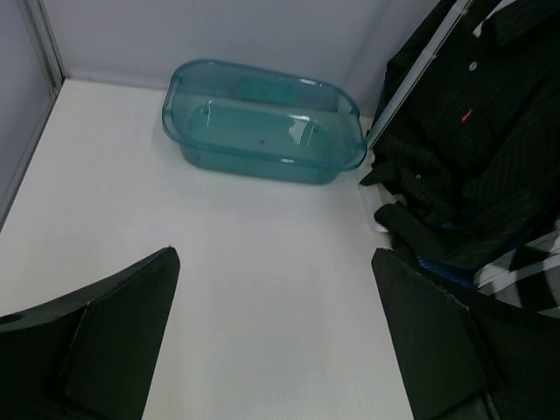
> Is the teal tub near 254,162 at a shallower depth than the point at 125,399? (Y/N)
N
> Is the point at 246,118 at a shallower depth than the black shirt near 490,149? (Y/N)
N
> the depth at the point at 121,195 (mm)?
549 mm
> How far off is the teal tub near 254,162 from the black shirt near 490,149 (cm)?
38.1 cm
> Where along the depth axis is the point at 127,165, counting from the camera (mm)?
584 mm
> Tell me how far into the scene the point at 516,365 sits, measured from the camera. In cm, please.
6.1 cm
